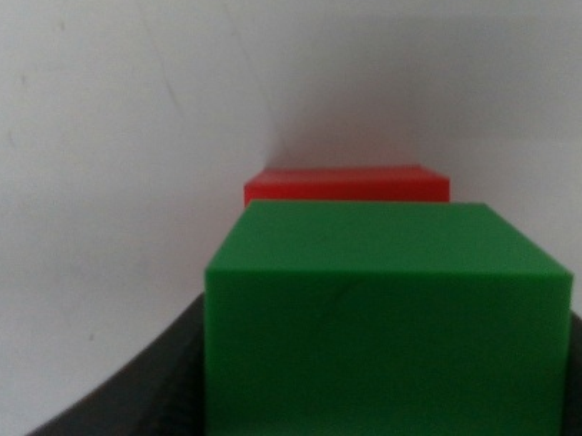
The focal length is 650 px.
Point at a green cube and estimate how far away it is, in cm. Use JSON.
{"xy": [386, 305], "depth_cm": 9.5}
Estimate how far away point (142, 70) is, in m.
0.195
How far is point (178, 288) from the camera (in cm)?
20.4
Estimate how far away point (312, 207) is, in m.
0.148
